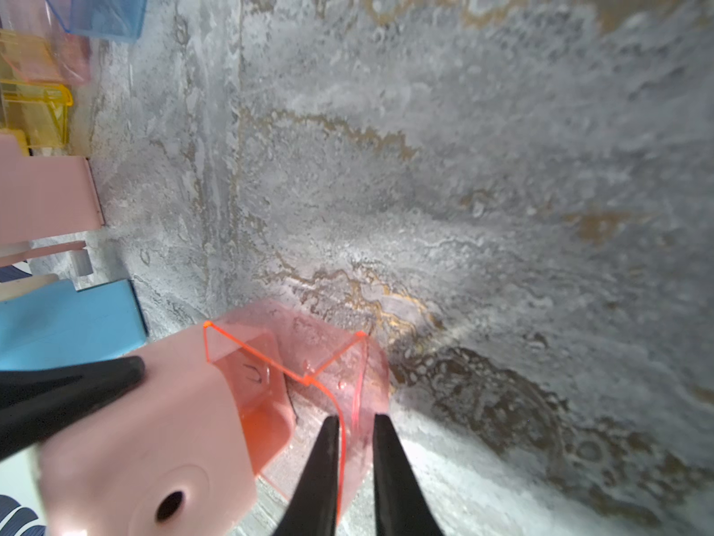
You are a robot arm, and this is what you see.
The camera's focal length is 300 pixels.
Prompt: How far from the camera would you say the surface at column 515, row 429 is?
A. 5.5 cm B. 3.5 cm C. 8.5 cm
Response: C

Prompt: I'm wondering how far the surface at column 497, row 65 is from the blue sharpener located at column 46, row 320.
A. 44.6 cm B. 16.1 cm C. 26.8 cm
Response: C

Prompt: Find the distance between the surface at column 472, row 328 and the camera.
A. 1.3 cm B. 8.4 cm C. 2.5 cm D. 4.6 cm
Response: B

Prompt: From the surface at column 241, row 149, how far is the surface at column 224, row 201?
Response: 2.6 cm.

